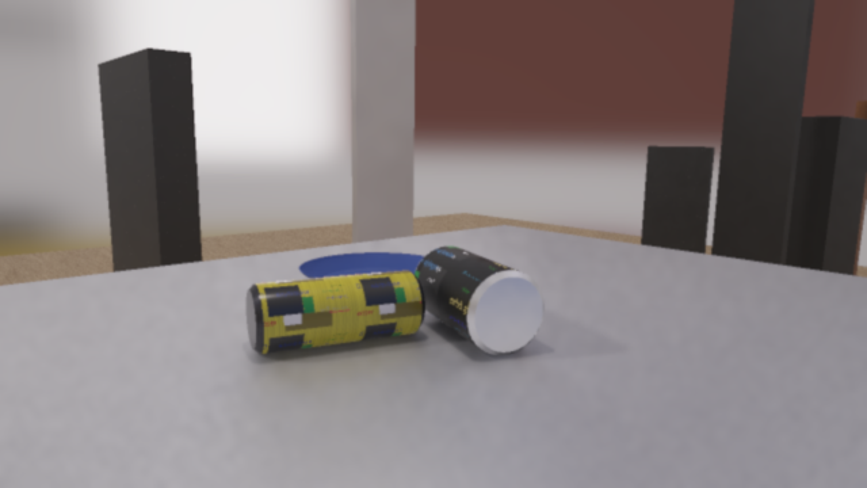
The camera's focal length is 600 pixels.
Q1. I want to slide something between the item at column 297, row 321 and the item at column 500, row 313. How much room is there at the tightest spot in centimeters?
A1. 1.1 centimeters

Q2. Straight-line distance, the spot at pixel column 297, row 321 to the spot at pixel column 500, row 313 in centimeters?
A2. 14.9 centimeters

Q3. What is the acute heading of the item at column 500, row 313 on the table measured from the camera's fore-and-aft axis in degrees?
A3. 23 degrees

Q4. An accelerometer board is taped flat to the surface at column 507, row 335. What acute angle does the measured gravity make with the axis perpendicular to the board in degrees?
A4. 90 degrees

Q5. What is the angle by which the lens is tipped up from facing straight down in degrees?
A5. 80 degrees

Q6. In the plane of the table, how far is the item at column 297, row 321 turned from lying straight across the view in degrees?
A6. 26 degrees

